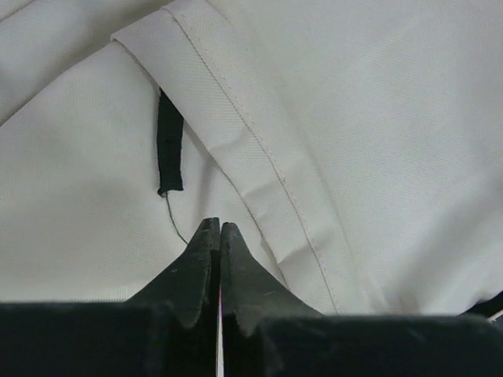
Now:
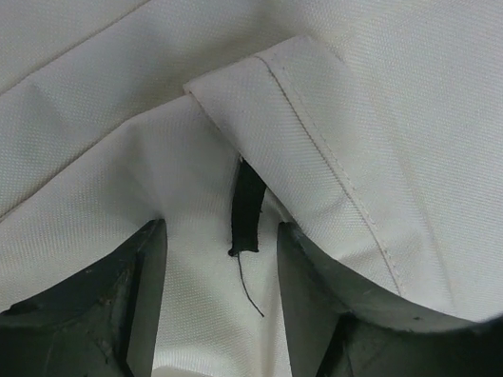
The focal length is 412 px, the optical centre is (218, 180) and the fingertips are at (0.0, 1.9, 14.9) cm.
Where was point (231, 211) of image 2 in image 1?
[156, 151]
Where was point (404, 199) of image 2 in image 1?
[289, 131]
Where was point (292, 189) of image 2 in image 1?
[205, 123]
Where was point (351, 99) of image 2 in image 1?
[239, 49]
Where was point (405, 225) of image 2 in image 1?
[295, 156]
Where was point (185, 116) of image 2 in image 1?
[114, 61]
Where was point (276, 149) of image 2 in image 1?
[190, 87]
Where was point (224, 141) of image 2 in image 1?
[147, 82]
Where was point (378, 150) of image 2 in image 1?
[266, 92]
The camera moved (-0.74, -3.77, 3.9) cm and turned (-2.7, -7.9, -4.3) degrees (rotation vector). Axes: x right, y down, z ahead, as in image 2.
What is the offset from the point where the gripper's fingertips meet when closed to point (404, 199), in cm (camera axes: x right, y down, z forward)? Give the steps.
Same point in image 1: (289, 131)
Lens distortion: small
Corrected for the turn = (289, 131) rotated by (2.7, 7.9, 4.3) degrees = (354, 117)
Disparity in y = 117 - 199 = -82 px
Pixels from centre = 117 - 180 = -63 px
Depth = (focal length · move down - pixels from centre · move ahead) / disparity = (412 · (-3.77) - (-63) · 3.9) / (-82) = (-1553.24 - (-245.7)) / (-82) = -1307.54 / (-82) = 15.9 cm
Right of the camera = (x - centre x) · depth / focal length = (404 - 218) · 15.9 / 412 = 7.2 cm
Down from the camera = (y - centre y) · depth / focal length = (199 - 180) · 15.9 / 412 = 0.7 cm
From the fingertips = (right, down, depth) - fingertips = (7.2, 0.7, 15.9) - (0.0, 1.9, 14.9) = (7.2, -1.2, 1.0) cm
Would the fingertips close on that exact spot? no
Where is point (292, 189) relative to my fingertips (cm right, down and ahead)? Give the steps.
Same point in image 1: (205, 123)
Lens distortion: small
Corrected for the turn = (205, 123) rotated by (2.7, 7.9, 4.3) degrees = (267, 104)
Disparity in y = 104 - 189 = -85 px
Pixels from centre = 104 - 180 = -76 px
Depth = (focal length · move down - pixels from centre · move ahead) / disparity = (412 · (-3.77) - (-76) · 3.9) / (-85) = (-1553.24 - (-296.4)) / (-85) = -1256.84 / (-85) = 14.8 cm
Right of the camera = (x - centre x) · depth / focal length = (292 - 218) · 14.8 / 412 = 2.7 cm
Down from the camera = (y - centre y) · depth / focal length = (189 - 180) · 14.8 / 412 = 0.3 cm
From the fingertips = (right, down, depth) - fingertips = (2.7, 0.3, 14.8) - (0.0, 1.9, 14.9) = (2.7, -1.6, -0.1) cm
Would the fingertips close on that exact spot? maybe
